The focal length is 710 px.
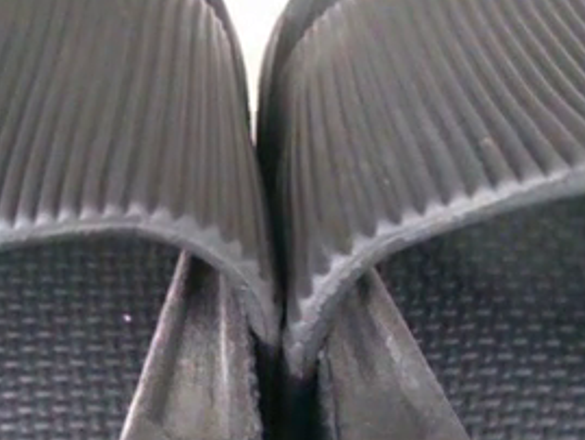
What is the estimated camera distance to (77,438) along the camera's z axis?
10.2cm

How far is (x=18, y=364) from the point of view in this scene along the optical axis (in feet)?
0.359

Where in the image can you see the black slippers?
(27, 107)

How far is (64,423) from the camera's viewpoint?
0.104 m

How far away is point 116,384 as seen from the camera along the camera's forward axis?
0.107m
